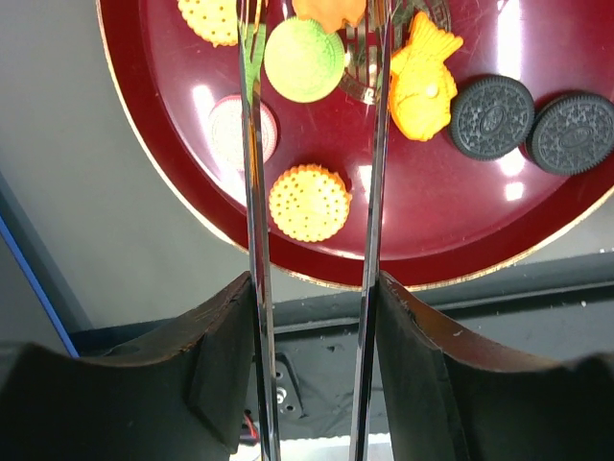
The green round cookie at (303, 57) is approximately 0.045 m in width.
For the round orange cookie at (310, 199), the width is 0.048 m.
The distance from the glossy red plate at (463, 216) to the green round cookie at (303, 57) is 0.141 m.
